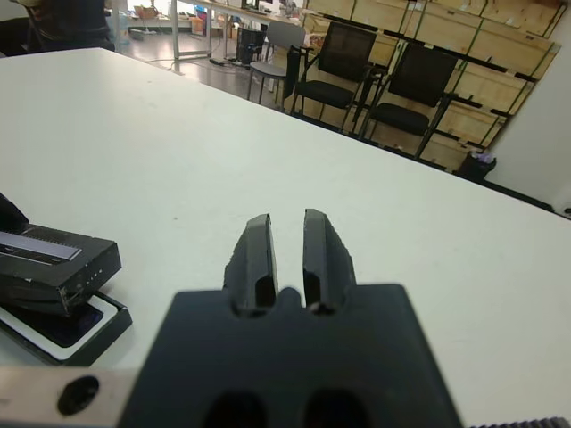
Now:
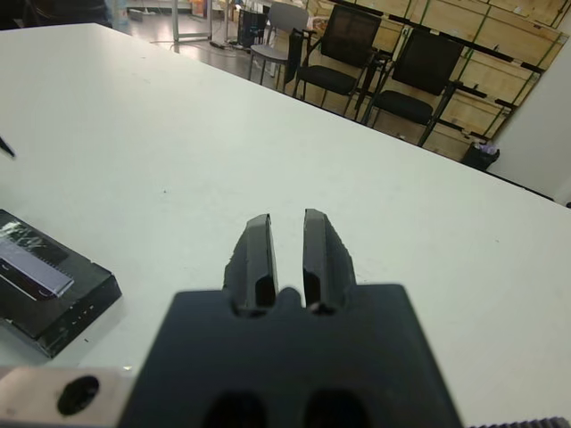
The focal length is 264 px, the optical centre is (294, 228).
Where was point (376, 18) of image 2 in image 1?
[371, 33]
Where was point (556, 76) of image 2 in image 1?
[550, 85]
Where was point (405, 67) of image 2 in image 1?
[401, 80]
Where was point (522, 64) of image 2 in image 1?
[516, 74]
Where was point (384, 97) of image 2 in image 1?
[380, 110]
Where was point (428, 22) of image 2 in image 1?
[422, 37]
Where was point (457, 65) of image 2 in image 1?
[451, 77]
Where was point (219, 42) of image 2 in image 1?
[219, 59]
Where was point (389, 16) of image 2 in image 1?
[384, 31]
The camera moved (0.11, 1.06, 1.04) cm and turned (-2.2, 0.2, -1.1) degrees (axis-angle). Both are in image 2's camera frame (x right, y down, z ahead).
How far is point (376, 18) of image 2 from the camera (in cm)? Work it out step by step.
Match in image 1: (371, 33)
Lens distortion: small
Corrected for the turn = (371, 33) rotated by (2.2, -0.2, 1.1) degrees = (376, 19)
Disparity in y = 19 - 18 = 1 px, too small to triangulate
Depth by eye ≈ 201.4 cm
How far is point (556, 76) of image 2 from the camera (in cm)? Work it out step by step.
Match in image 1: (550, 85)
Lens distortion: too large to triangulate
Depth by eye ≈ 181.6 cm
